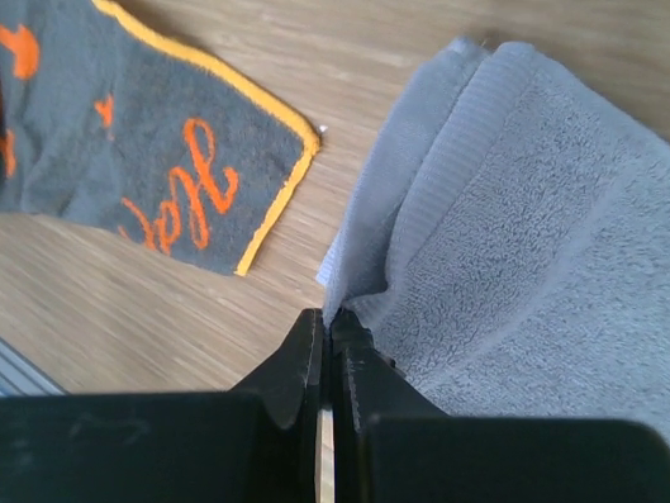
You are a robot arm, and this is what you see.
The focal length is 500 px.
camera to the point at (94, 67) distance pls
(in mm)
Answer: 312
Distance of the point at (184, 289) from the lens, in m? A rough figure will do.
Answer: 0.33
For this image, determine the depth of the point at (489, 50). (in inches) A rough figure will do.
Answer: 8
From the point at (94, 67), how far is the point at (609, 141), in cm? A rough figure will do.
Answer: 29
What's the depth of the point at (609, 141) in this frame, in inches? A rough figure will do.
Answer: 7
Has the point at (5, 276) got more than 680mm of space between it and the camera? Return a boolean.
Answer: False
